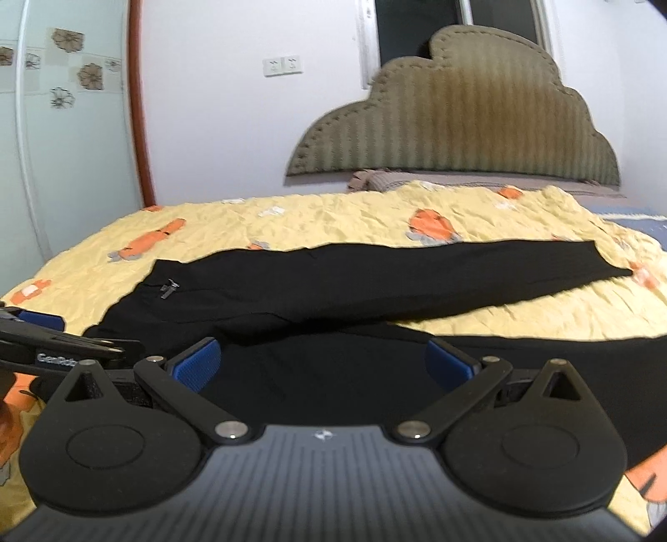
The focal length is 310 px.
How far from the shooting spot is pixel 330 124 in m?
1.31

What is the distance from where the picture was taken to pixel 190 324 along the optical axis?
0.33m

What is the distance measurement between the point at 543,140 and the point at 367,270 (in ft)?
5.10

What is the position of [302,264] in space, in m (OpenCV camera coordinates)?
(-0.036, -0.008, 0.457)

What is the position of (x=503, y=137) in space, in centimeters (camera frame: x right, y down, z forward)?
(89.1, -66.4, 128.2)

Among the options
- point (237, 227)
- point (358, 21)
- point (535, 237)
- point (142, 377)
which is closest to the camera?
point (142, 377)

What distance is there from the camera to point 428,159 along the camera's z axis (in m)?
1.36

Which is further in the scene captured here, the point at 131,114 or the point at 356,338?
the point at 131,114

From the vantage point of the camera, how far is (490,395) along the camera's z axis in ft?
0.23

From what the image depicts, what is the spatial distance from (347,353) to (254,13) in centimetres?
160.3

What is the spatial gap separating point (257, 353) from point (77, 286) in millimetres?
401

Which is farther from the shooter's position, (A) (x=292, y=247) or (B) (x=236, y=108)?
(B) (x=236, y=108)

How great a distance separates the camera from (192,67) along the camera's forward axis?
1.21 meters

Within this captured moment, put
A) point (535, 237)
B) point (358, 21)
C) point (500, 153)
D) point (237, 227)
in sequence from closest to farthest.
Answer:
1. point (535, 237)
2. point (237, 227)
3. point (358, 21)
4. point (500, 153)

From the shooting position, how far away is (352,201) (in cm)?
75.9

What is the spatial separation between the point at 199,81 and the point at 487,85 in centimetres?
141.4

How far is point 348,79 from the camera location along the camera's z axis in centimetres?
125.4

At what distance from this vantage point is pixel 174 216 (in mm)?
766

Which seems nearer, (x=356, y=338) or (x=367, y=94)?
(x=356, y=338)

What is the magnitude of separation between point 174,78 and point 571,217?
1.75m

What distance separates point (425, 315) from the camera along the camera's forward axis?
0.34 meters

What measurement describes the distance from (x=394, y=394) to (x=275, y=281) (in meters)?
0.23

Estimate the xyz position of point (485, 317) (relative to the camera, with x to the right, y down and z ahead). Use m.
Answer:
(0.182, 0.055, 0.322)
